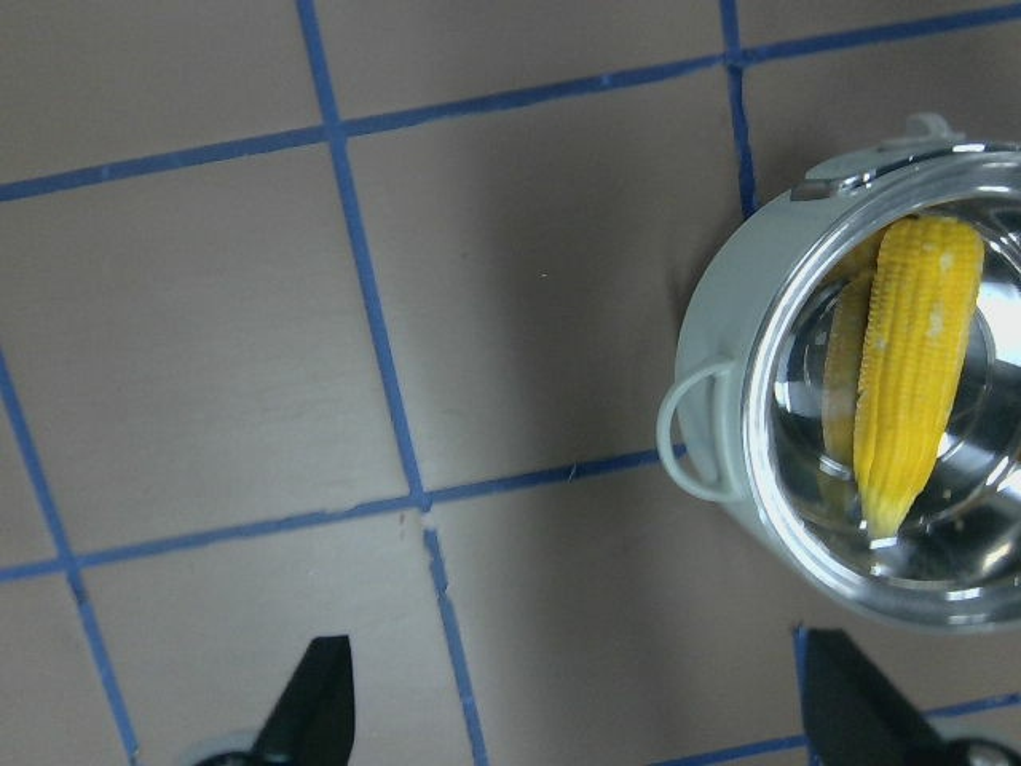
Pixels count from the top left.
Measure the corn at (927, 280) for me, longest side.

17.9 cm

